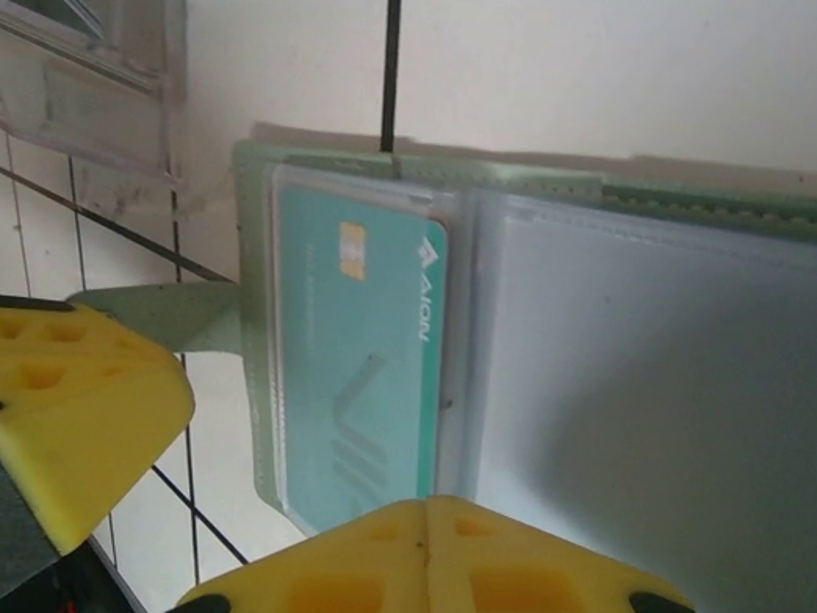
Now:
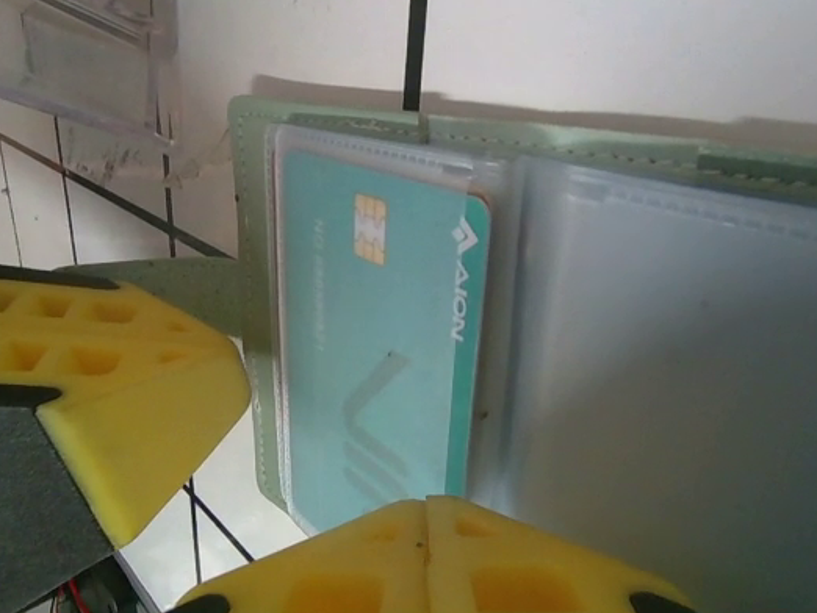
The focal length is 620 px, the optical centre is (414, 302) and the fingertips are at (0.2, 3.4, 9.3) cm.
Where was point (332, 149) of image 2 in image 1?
[320, 184]
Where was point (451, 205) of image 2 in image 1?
[416, 228]
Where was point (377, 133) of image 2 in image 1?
[358, 171]
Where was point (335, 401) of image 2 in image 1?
[325, 401]
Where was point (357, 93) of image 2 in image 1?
[342, 137]
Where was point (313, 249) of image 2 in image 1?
[305, 269]
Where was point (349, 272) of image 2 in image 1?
[336, 288]
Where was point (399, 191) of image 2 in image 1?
[375, 218]
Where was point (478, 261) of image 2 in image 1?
[438, 274]
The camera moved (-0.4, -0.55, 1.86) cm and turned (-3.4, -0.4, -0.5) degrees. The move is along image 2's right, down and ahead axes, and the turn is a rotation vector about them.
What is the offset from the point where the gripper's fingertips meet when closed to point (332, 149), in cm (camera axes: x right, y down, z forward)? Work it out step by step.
Match in image 1: (320, 184)
Lens distortion: small
With the camera's turn undone = (320, 184) rotated by (3.4, 0.4, 0.5) degrees = (324, 145)
Parallax in x = 324 - 332 = -8 px, too small to triangulate
Estimated depth ~ 10.9 cm
Right of the camera = (x - centre x) * depth / focal length = (332 - 414) * 10.9 / 620 = -1.4 cm
Down from the camera = (y - centre y) * depth / focal length = (149 - 302) * 10.9 / 620 = -2.7 cm
Offset = (right, down, depth) - fingertips = (-1.4, -2.7, 10.9) - (0.2, 3.4, 9.3) = (-1.6, -6.1, 1.6) cm
Between the fingers? no
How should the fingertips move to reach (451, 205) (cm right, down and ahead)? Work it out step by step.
Match in image 1: (416, 228)
Lens distortion: small
With the camera's turn undone = (416, 228) rotated by (3.4, 0.4, 0.5) degrees = (421, 190)
Parallax in x = 421 - 451 = -30 px
Pixels from centre = 421 - 414 = 7 px
Depth = (focal length * move right - pixels from centre * move ahead) / parallax = (620 * (-0.4) - 7 * 1.86) / (-30) = (-248 - 13.02) / (-30) = -261.02 / (-30) = 8.7 cm
Right of the camera = (x - centre x) * depth / focal length = (451 - 414) * 8.7 / 620 = 0.5 cm
Down from the camera = (y - centre y) * depth / focal length = (205 - 302) * 8.7 / 620 = -1.4 cm
Offset = (right, down, depth) - fingertips = (0.5, -1.4, 8.7) - (0.2, 3.4, 9.3) = (0.3, -4.8, -0.6) cm
Between the fingers? no
